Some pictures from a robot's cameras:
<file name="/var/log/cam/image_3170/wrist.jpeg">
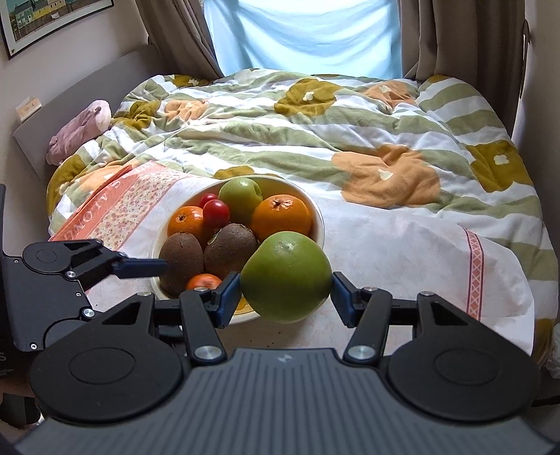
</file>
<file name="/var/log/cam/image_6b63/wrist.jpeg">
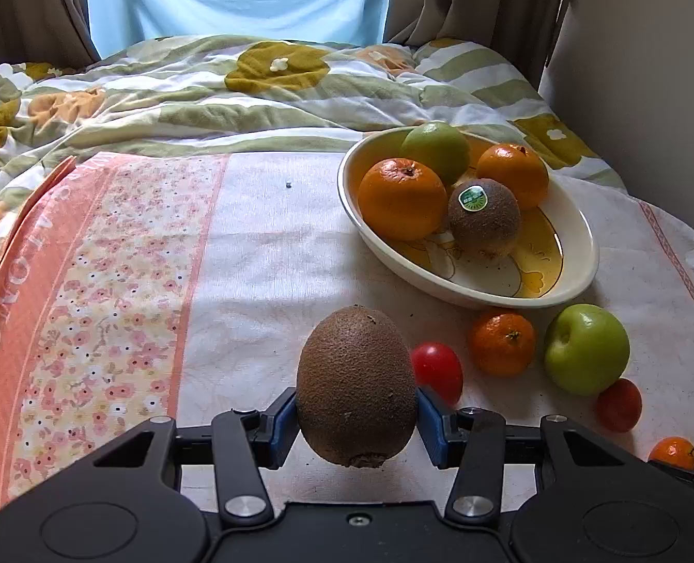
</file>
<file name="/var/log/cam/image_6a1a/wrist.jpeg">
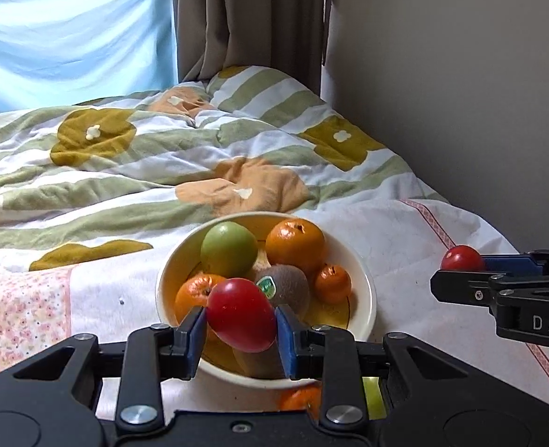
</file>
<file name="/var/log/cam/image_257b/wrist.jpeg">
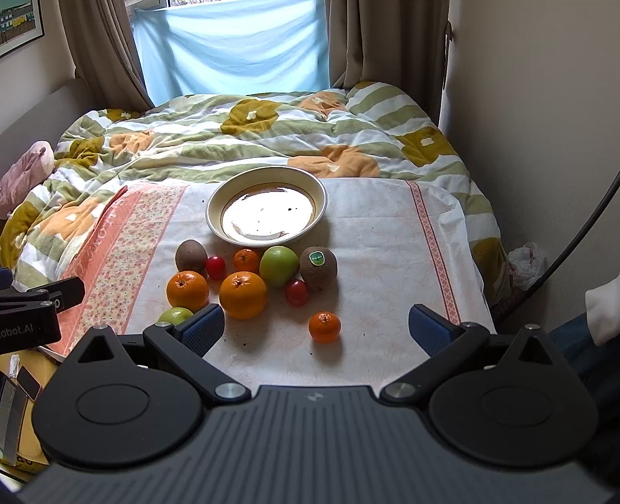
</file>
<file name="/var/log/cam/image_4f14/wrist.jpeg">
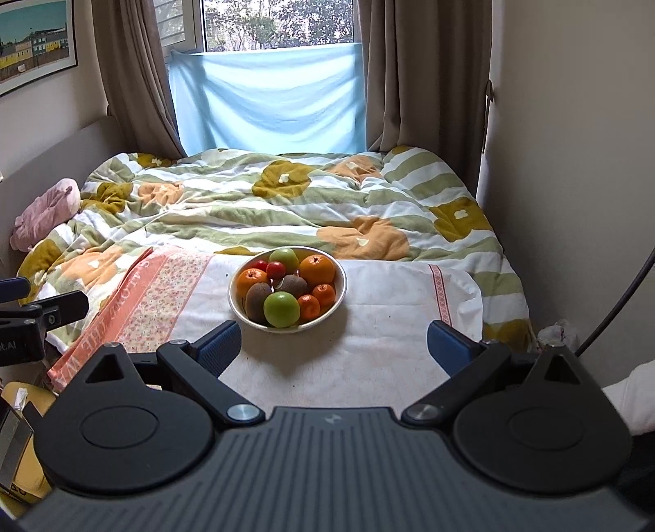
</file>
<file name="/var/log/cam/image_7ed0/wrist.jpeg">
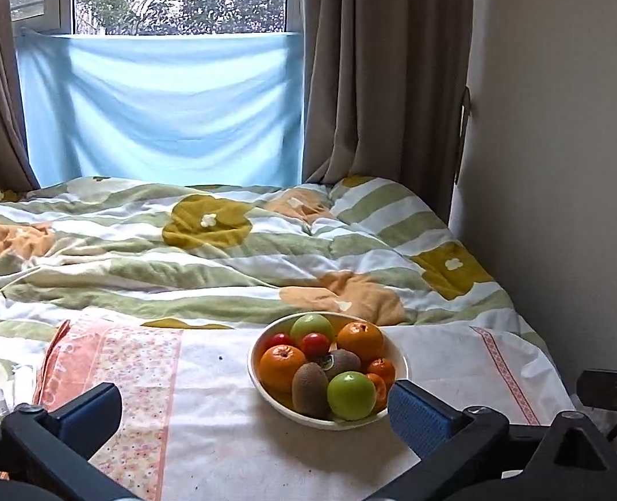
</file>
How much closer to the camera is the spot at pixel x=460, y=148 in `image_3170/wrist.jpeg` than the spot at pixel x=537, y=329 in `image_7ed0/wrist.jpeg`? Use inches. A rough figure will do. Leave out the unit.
22

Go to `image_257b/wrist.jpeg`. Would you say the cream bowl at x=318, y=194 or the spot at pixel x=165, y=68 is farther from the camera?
spot at pixel x=165, y=68

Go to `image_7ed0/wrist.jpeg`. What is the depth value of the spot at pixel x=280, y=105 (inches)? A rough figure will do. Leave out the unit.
66

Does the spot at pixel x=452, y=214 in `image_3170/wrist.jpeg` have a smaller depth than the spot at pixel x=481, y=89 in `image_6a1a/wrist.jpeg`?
yes

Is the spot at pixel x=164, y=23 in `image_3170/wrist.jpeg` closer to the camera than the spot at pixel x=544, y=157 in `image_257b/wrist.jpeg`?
no

